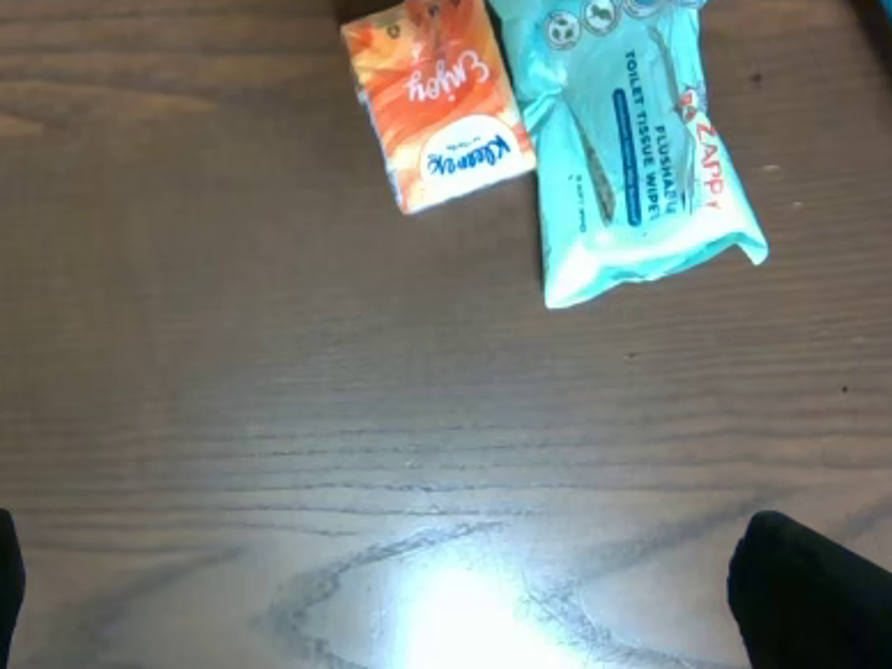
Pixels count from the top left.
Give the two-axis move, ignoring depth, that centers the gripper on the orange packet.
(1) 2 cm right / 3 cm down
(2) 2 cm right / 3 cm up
2
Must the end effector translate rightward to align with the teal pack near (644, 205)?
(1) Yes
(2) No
1
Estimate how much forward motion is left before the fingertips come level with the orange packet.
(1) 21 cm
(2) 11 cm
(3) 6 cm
1
